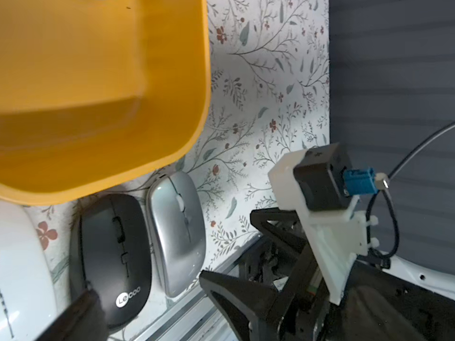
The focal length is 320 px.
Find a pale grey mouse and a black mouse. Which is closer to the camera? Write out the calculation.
Pale grey mouse: pixel (174, 205), depth: about 27.5 cm
Black mouse: pixel (108, 242), depth: about 22.0 cm
Depths: 22.0 < 27.5
Closer: black mouse
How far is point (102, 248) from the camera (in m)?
0.22
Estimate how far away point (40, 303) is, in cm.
17.9
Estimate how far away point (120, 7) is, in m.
0.24
